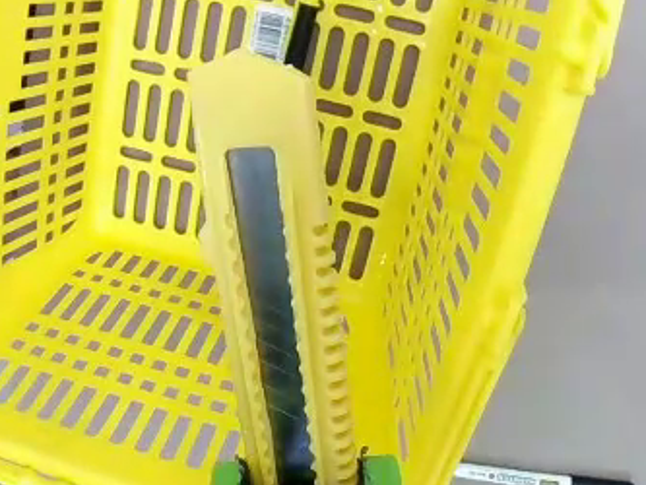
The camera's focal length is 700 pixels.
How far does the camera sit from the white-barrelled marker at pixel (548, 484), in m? 0.45 m
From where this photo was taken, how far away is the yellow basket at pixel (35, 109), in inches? 13 in
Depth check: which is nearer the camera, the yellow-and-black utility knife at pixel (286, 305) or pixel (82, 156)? The yellow-and-black utility knife at pixel (286, 305)
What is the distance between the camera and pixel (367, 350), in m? 0.38 m
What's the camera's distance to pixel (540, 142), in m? 0.20 m
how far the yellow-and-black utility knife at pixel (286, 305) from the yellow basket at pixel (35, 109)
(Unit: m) 0.27 m
